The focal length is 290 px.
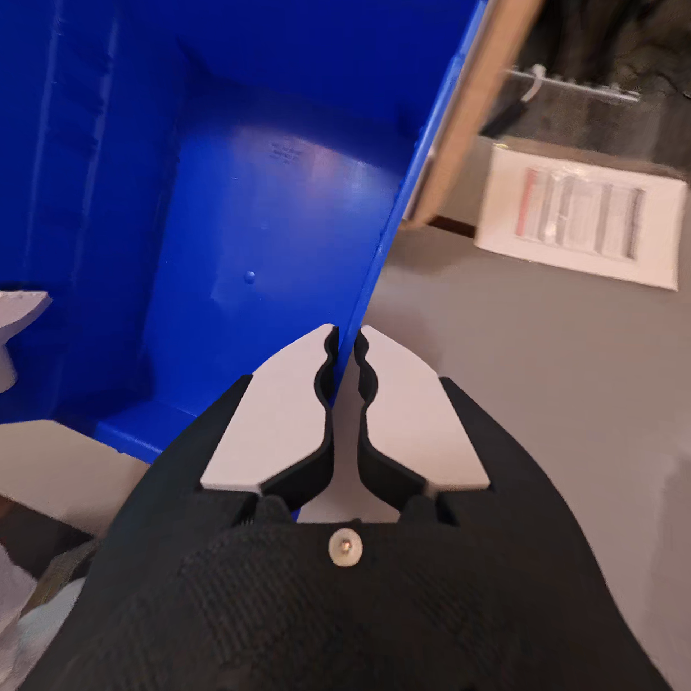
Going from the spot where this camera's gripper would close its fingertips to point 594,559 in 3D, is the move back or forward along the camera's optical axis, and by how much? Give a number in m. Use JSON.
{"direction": "back", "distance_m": 0.093}

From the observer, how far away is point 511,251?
0.434m

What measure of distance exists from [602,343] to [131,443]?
1.824 feet

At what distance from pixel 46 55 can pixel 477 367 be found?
1.530 ft

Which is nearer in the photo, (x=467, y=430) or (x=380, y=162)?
(x=467, y=430)

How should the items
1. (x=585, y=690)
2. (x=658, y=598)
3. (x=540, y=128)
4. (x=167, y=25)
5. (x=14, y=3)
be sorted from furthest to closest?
1. (x=540, y=128)
2. (x=658, y=598)
3. (x=167, y=25)
4. (x=14, y=3)
5. (x=585, y=690)

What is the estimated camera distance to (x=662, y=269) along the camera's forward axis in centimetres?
42.0

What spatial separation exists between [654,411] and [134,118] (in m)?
0.643

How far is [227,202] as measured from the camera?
8.75 inches

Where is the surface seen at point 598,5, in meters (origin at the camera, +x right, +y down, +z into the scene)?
(1.178, -1.583, 1.348)

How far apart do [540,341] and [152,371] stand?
47.2cm

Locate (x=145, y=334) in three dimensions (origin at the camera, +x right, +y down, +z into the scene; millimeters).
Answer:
(-169, -10, 246)

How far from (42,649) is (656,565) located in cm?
75.1

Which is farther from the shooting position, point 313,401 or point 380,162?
point 380,162

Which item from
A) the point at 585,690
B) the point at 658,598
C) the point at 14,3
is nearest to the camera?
the point at 585,690

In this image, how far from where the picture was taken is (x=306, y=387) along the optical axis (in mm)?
90

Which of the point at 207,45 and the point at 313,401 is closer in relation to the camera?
the point at 313,401

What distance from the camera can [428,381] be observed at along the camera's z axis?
0.305 ft

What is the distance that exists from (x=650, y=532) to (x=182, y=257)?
623 mm

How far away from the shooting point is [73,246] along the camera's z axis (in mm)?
190

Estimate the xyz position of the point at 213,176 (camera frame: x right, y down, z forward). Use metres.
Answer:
(-0.101, -0.129, 0.221)

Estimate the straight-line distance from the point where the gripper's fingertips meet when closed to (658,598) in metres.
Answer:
0.545

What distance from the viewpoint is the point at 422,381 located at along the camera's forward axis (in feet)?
0.305

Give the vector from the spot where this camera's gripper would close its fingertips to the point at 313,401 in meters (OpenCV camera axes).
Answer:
(-0.010, 0.024, -0.060)

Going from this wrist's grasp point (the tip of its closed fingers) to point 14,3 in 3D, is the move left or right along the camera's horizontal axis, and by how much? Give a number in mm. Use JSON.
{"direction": "left", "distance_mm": 157}

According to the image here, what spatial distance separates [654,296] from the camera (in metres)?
0.416

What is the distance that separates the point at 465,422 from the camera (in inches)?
3.09
